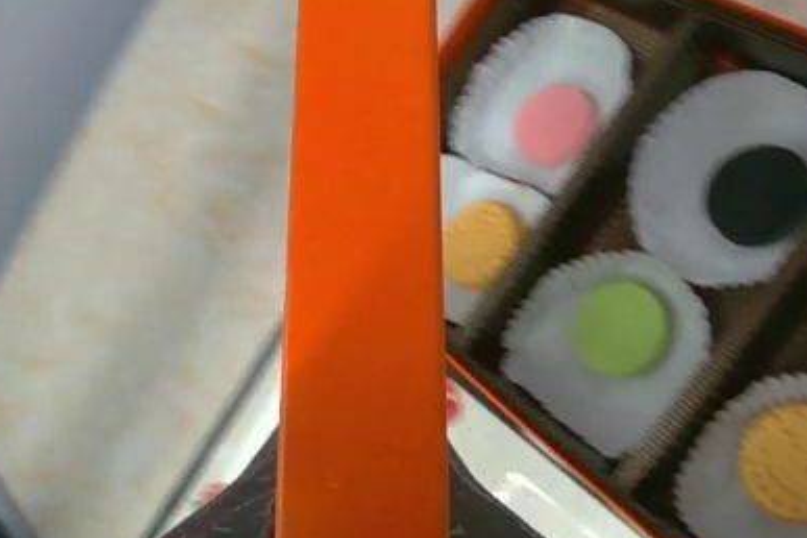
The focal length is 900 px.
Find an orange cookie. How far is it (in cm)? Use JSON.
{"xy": [801, 449], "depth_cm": 35.7}
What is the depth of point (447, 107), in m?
0.49
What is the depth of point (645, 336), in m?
0.41
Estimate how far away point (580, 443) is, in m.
0.40
